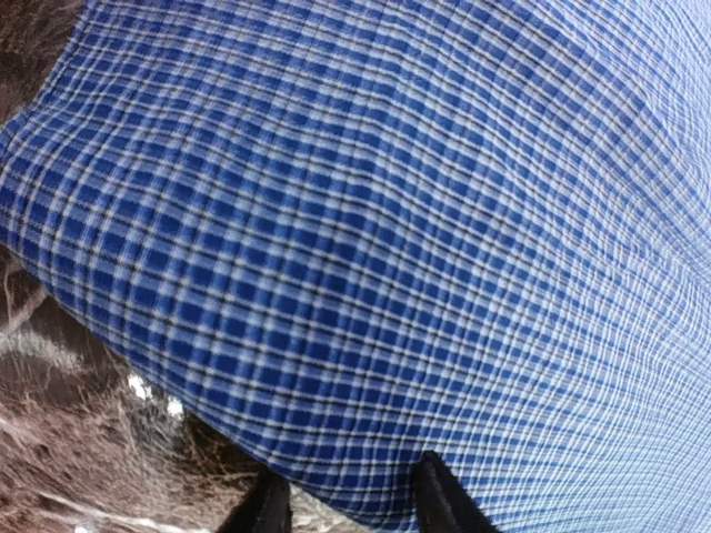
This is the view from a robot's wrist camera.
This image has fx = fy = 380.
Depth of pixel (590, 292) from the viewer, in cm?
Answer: Around 11 centimetres.
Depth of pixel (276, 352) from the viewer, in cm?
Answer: Around 8 centimetres.
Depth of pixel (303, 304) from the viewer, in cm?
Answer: Around 8 centimetres.
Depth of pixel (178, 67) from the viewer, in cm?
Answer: Around 8 centimetres.
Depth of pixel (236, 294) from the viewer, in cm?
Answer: Around 8 centimetres.
